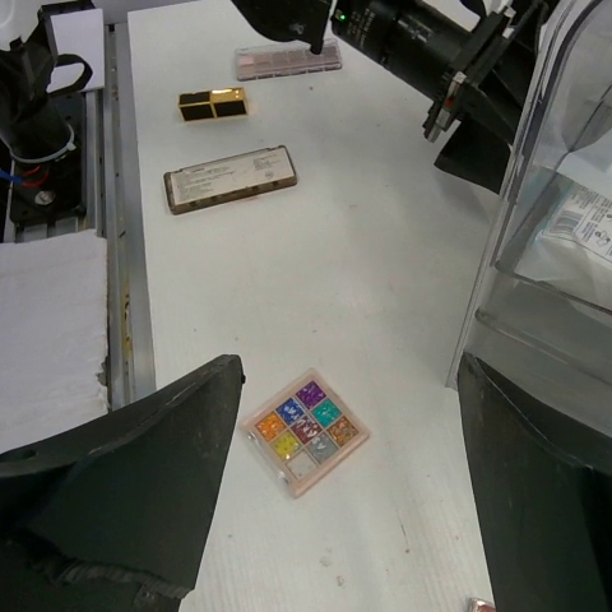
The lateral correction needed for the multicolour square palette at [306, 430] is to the left.
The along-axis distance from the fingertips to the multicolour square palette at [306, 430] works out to 9 centimetres.
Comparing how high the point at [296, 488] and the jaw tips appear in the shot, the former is lower.
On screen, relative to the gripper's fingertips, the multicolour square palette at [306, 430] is lower.
